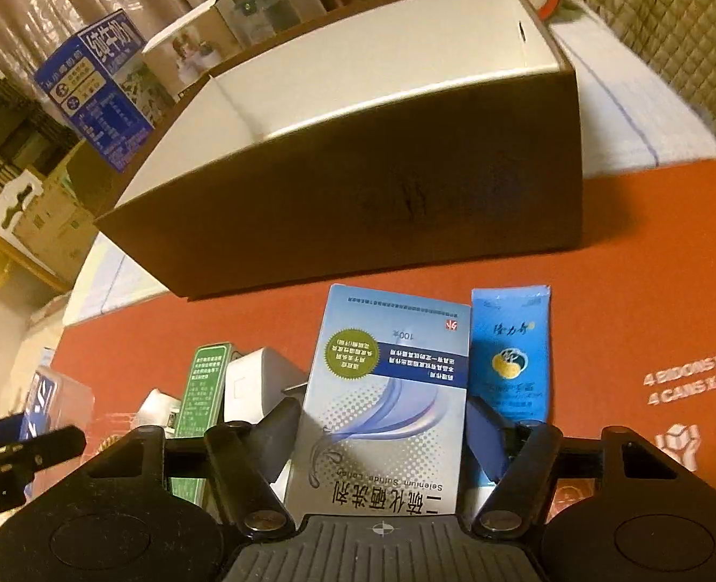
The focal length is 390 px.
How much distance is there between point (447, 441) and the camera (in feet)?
0.431

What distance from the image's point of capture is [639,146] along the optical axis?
23.6 cm

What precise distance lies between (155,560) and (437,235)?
0.217 m

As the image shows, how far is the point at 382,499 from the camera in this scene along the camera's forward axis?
0.123m

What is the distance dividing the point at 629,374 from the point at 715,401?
0.053 m

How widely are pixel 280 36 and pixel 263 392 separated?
36.4 centimetres

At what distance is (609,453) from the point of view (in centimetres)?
6.8

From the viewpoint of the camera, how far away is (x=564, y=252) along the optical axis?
0.223 metres

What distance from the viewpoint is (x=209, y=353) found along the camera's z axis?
22.1 centimetres

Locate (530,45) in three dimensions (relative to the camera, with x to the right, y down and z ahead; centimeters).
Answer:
(13.3, -19.7, 25.4)

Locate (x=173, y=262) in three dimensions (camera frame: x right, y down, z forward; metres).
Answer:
(-0.150, -0.025, 0.302)

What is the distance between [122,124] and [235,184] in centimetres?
40.5

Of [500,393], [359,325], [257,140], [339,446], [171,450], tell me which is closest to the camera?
[171,450]

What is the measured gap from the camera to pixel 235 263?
29.2 cm

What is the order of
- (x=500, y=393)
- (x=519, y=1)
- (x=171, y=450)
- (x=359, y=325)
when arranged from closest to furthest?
(x=171, y=450)
(x=359, y=325)
(x=500, y=393)
(x=519, y=1)

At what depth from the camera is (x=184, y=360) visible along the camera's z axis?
1.040 ft

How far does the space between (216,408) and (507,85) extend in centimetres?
20.7

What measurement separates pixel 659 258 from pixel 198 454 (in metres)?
0.250

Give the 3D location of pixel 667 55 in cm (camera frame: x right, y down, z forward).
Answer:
(50.1, -40.3, 42.6)

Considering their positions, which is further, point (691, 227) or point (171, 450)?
point (691, 227)

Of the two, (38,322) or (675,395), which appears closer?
(675,395)

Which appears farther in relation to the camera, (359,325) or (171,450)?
(359,325)

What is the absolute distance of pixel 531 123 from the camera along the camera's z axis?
0.513 feet
